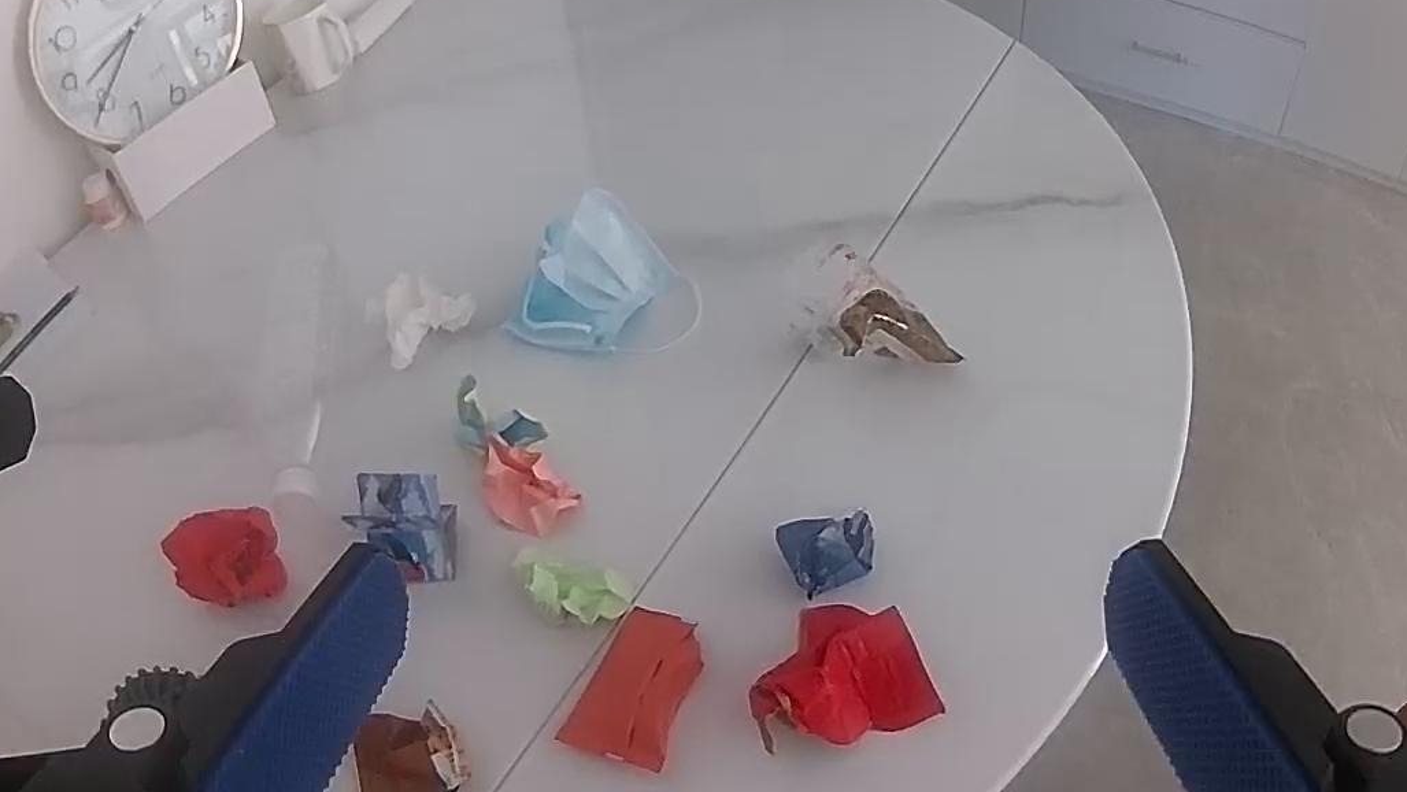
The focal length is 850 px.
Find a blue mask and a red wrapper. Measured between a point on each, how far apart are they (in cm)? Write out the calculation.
Blue mask: pixel (600, 267), depth ≈ 55.1 cm
Red wrapper: pixel (219, 558), depth ≈ 37.9 cm
Offset in the image plane ≈ 25.0 cm
Depth offset = 55.1 - 37.9 = 17.2 cm
Distance = sqrt(offset in the image plane^2 + depth offset^2) = sqrt(25.0^2 + 17.2^2) = 30.3 cm
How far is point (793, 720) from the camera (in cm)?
33.2
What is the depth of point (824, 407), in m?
0.502
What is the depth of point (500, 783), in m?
0.344
